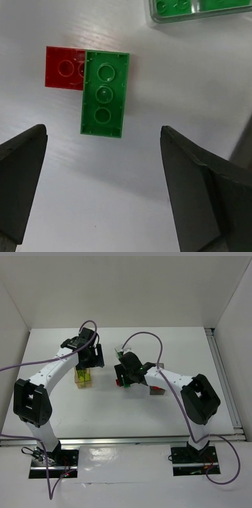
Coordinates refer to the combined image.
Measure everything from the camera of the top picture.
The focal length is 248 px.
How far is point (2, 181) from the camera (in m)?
0.093
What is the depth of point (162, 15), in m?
0.187
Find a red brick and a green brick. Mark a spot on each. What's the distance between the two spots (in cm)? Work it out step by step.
Red brick: at (62, 66), depth ~ 19.2 cm
Green brick: at (105, 94), depth ~ 18.5 cm
Difference in the image plane ~ 4.0 cm
Depth difference = 19.2 - 18.5 = 0.7 cm
Distance = sqrt(difference in the image plane**2 + depth difference**2) = sqrt(4.0**2 + 0.7**2) = 4.1 cm
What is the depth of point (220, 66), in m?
0.204
